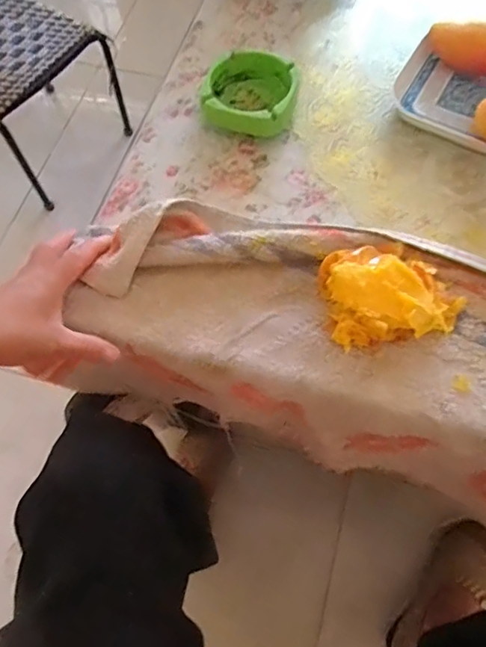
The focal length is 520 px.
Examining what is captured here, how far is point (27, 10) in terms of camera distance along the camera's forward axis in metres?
1.02

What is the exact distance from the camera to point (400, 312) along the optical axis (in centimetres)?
41.3

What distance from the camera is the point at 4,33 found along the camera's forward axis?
100.5 centimetres

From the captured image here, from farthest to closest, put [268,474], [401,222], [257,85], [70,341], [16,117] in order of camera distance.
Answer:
[16,117], [268,474], [257,85], [401,222], [70,341]

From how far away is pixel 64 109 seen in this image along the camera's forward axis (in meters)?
1.36

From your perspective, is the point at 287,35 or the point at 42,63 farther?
the point at 42,63

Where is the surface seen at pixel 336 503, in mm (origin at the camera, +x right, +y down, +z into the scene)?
(159, 306, 878)

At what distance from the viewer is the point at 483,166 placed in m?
0.52

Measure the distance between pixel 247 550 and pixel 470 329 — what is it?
25.96 inches

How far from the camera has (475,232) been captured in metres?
0.48

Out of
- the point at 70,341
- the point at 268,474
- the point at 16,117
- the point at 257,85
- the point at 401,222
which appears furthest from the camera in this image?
the point at 16,117

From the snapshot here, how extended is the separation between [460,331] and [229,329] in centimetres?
19.4

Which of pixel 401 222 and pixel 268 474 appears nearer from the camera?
pixel 401 222

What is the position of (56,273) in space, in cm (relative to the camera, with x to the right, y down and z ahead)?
(-15.7, -4.2, 43.4)

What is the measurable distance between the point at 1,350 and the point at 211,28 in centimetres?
45.8

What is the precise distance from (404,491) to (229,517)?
32.0 centimetres

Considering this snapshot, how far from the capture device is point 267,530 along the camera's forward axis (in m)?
0.92

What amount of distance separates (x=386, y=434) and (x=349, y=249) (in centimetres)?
16.4

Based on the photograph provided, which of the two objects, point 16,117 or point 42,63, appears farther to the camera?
point 16,117

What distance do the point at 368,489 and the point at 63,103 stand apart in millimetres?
1191

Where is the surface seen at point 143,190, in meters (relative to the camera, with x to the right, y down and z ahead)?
(-0.100, -0.134, 0.516)

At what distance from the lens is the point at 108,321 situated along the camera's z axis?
45.3 centimetres

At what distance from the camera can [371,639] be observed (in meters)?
0.78
